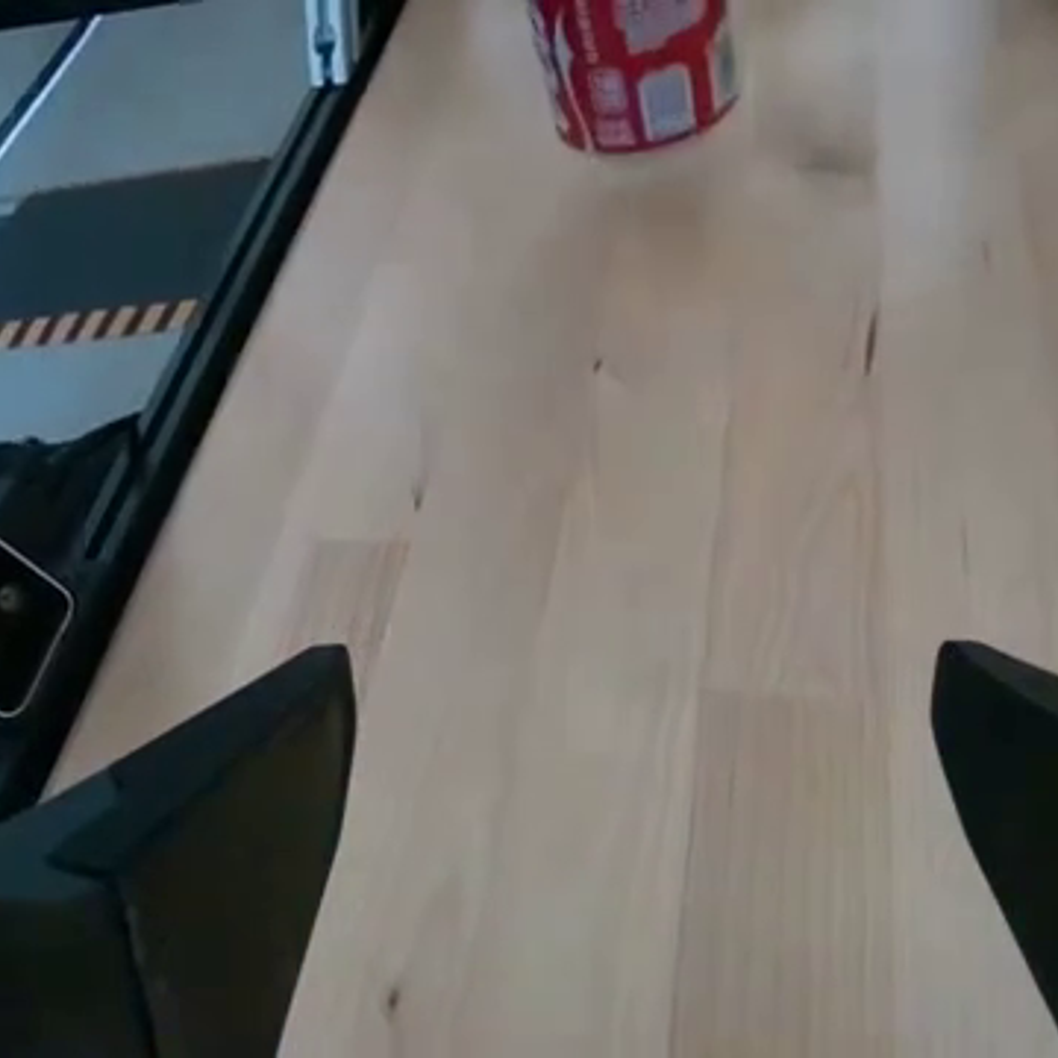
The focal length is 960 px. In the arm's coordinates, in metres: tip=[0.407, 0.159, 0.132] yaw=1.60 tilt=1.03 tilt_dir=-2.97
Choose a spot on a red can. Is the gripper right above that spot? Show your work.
Red can: pixel (636, 57)
Spot straight below the gripper: (741, 968)
Offset right in the picture ≈ 0.002 m
Offset up in the picture ≈ 0.279 m
Picture right, in the arm's axes = (cos(yaw), sin(yaw)) = (cos(1.60), sin(1.60)) = (-0.029, 1.000)
Picture up, in the arm's axes = (-sin(yaw), cos(yaw)) = (-1.000, -0.029)
Move = offset right × picture right + offset up × picture up = 0.002 × (-0.029, 1.000) + 0.279 × (-1.000, -0.029) = (-0.279, -0.006) m
Target = tip + move = (0.407, 0.159) + (-0.279, -0.006) = (0.128, 0.153) m
Distance to move = √((-0.279)² + (-0.006)²) = 0.279 m
Lined up (within 0.02 m)? 0.279 ≥ 0.02, so no
